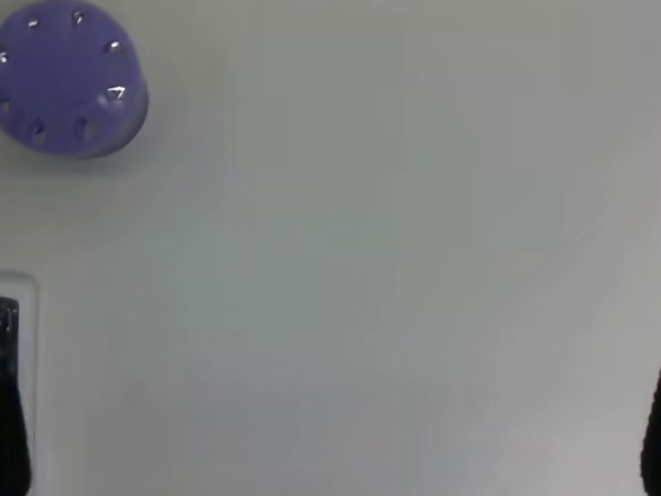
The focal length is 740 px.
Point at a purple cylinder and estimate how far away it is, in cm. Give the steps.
Pixel: (62, 79)
Edges: (38, 3), (85, 157)
Size in pixels = √((85 − 38)² + (157 − 3)²) = 161 px
Actual size ≈ 8.3 cm
Distance = focal length × actual size / size in pixels = 740 × 8.3 / 161 = 38.1 cm
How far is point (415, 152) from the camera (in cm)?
42.5
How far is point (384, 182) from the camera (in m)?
0.425
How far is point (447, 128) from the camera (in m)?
0.426
